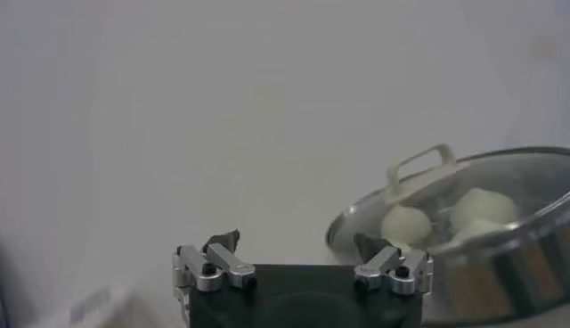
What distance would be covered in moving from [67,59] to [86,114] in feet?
0.44

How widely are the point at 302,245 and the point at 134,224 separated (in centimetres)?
40.9

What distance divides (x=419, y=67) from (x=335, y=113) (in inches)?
8.25

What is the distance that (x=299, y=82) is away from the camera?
0.69 metres

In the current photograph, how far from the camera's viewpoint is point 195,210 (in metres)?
0.71

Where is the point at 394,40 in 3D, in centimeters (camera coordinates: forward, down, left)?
(64.9, -27.7, -24.0)

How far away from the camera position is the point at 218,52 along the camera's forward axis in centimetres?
68.3

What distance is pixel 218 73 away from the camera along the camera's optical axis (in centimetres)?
68.7

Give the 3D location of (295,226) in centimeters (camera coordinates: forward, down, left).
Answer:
(71.3, 14.9, -2.1)

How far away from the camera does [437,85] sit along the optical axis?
2.140 feet

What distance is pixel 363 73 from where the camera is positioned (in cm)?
67.7

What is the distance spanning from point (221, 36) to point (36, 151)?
1.720 feet

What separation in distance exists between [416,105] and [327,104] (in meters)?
0.21

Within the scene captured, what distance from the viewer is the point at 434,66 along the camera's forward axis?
648 millimetres

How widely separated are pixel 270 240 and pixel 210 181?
0.660 ft

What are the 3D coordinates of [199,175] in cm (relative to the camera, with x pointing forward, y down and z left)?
(70.4, 2.4, 21.0)

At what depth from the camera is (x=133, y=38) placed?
0.68 meters

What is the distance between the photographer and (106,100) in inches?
27.20
